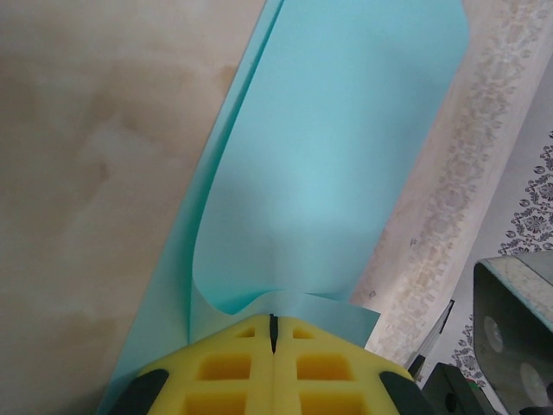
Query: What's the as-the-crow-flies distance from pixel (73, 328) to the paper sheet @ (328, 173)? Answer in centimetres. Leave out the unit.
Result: 6.9
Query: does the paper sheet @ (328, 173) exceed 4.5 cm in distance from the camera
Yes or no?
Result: yes
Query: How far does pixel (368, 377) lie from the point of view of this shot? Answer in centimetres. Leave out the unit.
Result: 6.1
